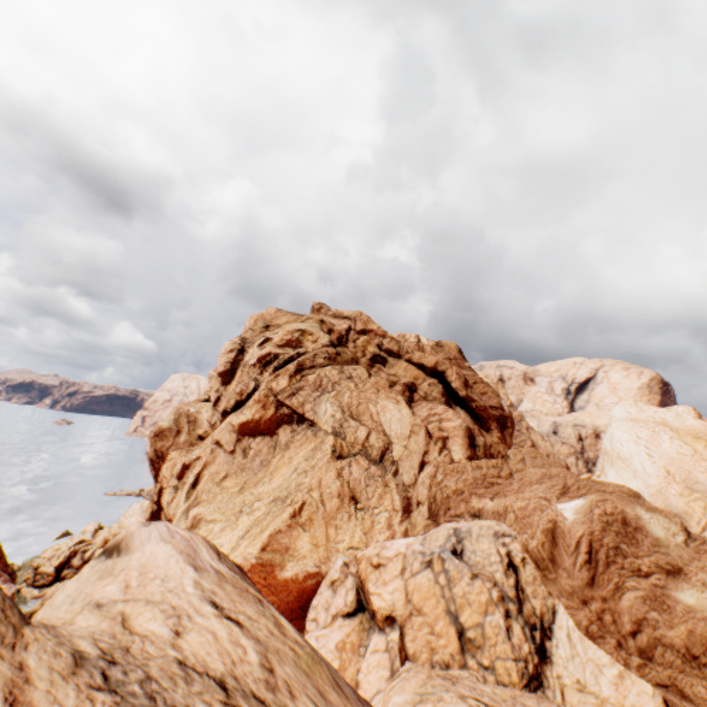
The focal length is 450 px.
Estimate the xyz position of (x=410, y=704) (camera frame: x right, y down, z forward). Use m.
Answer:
(0.93, 5.67, 7.71)

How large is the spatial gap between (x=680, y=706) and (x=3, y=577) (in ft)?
142

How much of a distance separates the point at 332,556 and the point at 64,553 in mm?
52879

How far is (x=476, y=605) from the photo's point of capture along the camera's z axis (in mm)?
24467

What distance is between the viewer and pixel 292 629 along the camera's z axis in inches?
168

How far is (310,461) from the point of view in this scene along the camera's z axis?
3493cm

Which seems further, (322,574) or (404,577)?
(322,574)

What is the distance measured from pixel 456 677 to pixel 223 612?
688cm

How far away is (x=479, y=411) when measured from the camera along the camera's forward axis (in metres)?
46.9

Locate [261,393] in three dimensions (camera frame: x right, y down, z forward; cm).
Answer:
(-756, 338, 3817)

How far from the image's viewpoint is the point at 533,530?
2708cm

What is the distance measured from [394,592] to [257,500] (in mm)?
12398

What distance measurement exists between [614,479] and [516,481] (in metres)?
9.73

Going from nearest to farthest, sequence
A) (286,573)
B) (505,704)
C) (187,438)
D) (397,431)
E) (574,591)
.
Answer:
1. (505,704)
2. (574,591)
3. (286,573)
4. (397,431)
5. (187,438)

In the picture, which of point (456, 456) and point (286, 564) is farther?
point (456, 456)

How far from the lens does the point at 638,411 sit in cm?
4146

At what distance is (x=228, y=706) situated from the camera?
3.04 meters

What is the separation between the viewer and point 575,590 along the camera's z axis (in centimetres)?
2497

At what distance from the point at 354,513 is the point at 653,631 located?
18.0 meters

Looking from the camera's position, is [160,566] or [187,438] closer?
[160,566]

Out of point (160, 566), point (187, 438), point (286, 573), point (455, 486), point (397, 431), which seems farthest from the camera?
point (187, 438)

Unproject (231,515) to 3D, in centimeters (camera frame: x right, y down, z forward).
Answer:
(-857, 1151, 3337)

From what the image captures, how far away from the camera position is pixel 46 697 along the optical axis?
245 cm
